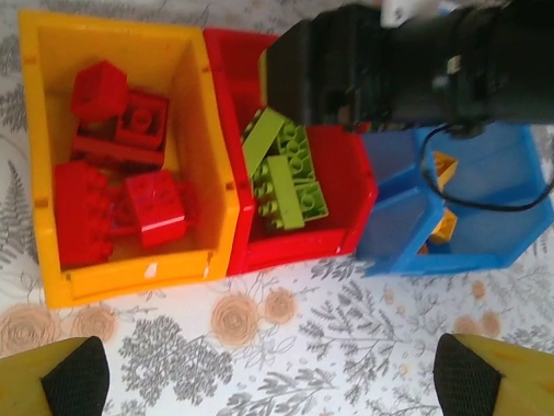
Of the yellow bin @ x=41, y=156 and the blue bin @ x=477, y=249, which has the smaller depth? The yellow bin
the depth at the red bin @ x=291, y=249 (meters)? Approx. 0.337 meters
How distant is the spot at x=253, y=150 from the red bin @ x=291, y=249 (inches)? Approx. 3.3 inches
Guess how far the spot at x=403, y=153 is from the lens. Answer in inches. Approx. 13.8 inches
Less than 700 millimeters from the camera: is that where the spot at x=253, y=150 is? Yes
